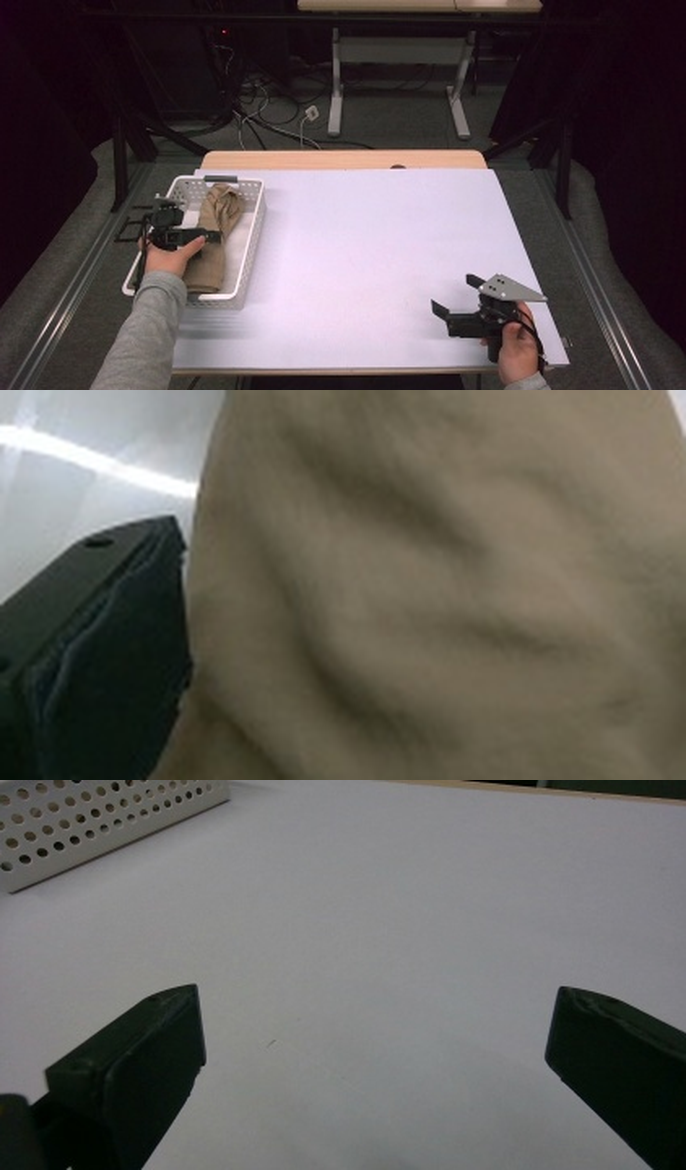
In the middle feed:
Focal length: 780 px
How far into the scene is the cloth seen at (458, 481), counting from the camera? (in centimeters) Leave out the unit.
7.8
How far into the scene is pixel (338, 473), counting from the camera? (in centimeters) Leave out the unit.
8.5
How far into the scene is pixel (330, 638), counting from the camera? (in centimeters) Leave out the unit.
8.1
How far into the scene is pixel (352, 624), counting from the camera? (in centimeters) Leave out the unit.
8.0
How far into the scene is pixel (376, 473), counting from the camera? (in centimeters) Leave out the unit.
8.2
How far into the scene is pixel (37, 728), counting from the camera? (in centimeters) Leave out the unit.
6.6
